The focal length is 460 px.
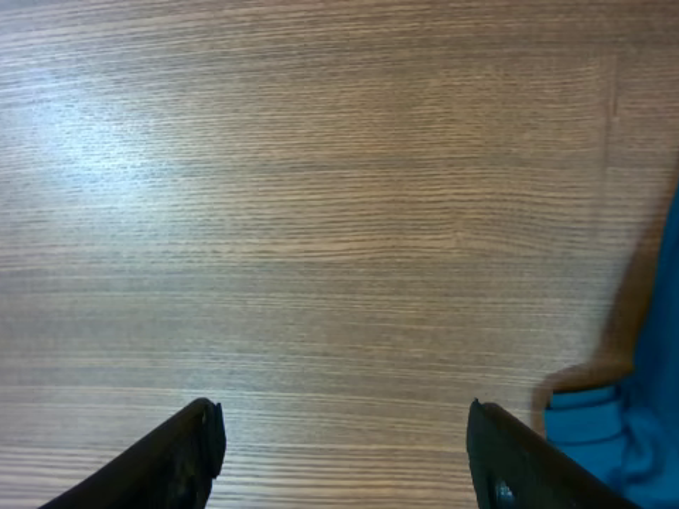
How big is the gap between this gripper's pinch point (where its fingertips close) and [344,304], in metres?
0.175

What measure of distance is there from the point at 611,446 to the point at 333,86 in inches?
9.65

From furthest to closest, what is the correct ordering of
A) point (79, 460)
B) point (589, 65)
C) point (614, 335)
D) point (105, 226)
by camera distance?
1. point (79, 460)
2. point (105, 226)
3. point (614, 335)
4. point (589, 65)

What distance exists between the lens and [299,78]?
0.249 metres

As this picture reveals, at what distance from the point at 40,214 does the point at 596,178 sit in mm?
323

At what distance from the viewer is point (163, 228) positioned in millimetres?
274

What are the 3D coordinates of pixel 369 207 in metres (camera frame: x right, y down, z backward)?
(0.017, -0.027, -0.257)

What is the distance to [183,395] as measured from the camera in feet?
0.963

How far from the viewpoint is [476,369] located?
0.267 metres

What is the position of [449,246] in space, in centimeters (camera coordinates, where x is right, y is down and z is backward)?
(6.1, -0.4, -25.6)

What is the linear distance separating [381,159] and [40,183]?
207 millimetres

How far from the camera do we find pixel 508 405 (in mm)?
269

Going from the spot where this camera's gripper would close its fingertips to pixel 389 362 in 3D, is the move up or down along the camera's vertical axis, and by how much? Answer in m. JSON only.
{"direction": "down", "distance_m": 0.030}

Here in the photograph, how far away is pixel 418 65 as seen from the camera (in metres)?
0.240

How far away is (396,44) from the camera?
24.0 centimetres

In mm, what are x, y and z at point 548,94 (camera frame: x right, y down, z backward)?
(108, -83, -235)

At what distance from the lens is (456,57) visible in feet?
0.778

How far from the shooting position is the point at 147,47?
0.838 feet

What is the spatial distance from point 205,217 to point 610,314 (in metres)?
0.236

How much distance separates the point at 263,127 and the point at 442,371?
0.174m

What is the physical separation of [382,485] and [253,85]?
0.829ft

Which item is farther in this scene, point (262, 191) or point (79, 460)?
point (79, 460)

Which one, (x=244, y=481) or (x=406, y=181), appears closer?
(x=406, y=181)

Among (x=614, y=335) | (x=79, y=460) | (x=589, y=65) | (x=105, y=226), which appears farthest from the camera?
(x=79, y=460)

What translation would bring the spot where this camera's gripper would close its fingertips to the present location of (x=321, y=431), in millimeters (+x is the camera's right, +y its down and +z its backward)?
(-12, 76, -191)

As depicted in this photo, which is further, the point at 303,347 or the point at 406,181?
the point at 303,347

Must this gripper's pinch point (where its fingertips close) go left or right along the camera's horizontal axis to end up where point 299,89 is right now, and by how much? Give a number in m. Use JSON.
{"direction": "left", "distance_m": 0.023}
